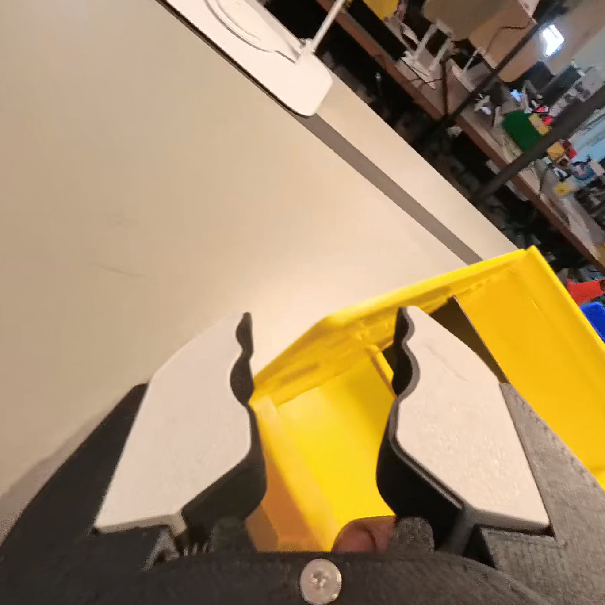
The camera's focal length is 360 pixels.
Operator: What's the distance to the point at (138, 272) from the camera position?
[A] 4.1 inches
[B] 8.2 inches
Robot: B
Operator: I need to know which is nearer the camera, the point at (21, 508) or the point at (85, 443).
[A] the point at (21, 508)
[B] the point at (85, 443)
Robot: B
Operator: What is the distance between the camera and the point at (594, 239)?
[A] 42.0 inches
[B] 12.4 inches
[C] 77.5 inches
[D] 22.8 inches
Robot: C
Operator: The point at (208, 511) closer than 5.8 inches to the lens?
[A] No
[B] Yes
Robot: B
Operator: Which of these is closer to the viewer: the point at (525, 435) or the point at (462, 31)?
[A] the point at (525, 435)
[B] the point at (462, 31)
Robot: A
